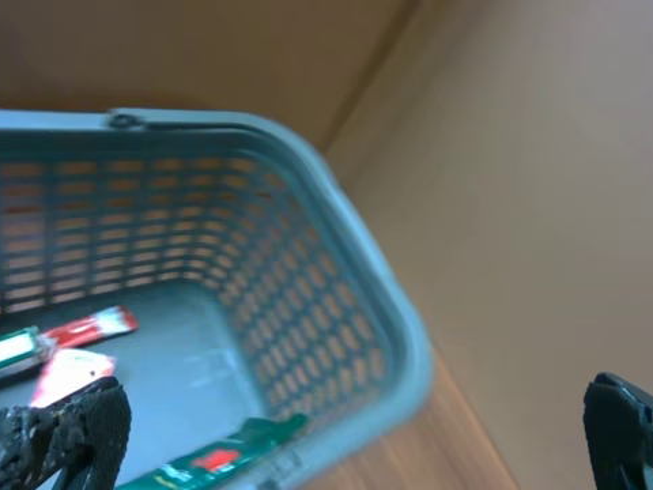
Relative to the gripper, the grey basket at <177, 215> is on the left.
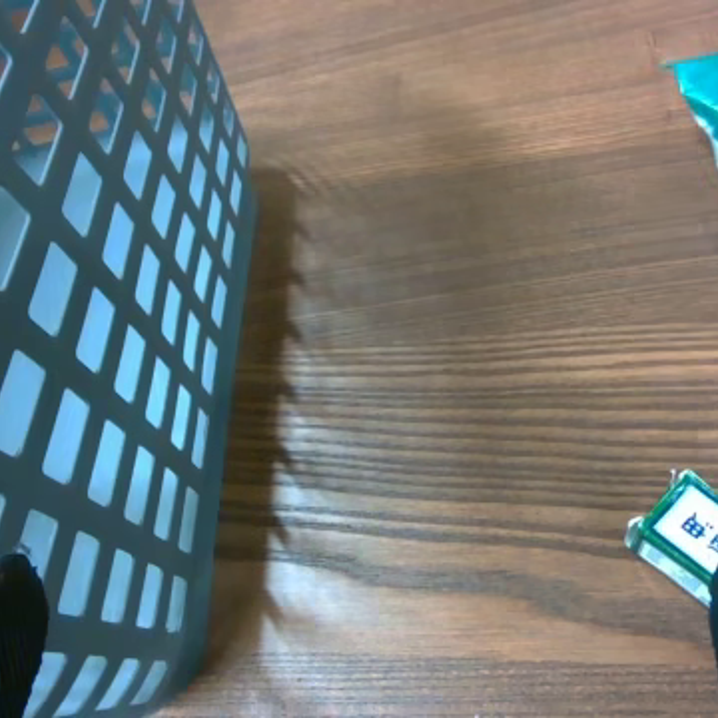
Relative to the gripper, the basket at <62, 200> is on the left.
